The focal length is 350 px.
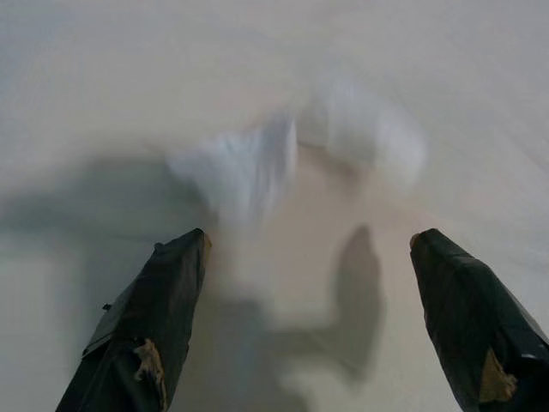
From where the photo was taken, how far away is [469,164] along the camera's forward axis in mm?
146

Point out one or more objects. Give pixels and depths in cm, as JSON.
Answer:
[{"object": "crumpled white tissue", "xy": [257, 159], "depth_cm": 12.0}]

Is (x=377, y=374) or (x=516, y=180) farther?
(x=516, y=180)

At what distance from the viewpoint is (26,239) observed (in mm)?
105

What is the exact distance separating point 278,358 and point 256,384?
0.033 ft

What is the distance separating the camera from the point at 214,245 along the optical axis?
113 millimetres

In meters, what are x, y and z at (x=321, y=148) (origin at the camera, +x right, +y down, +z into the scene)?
(0.017, -0.020, 0.128)

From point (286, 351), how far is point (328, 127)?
0.081m

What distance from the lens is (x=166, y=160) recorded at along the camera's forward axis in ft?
0.384

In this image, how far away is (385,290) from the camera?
11.9 cm

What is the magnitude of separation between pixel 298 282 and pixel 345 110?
0.069 meters

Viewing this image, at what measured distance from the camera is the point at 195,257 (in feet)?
0.300

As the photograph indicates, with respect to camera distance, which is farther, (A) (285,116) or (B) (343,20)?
(B) (343,20)

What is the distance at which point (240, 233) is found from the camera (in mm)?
116

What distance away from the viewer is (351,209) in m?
0.125

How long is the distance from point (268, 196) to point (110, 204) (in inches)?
2.05

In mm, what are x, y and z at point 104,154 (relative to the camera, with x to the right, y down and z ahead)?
(-57, -16, 115)

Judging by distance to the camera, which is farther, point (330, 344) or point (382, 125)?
point (382, 125)
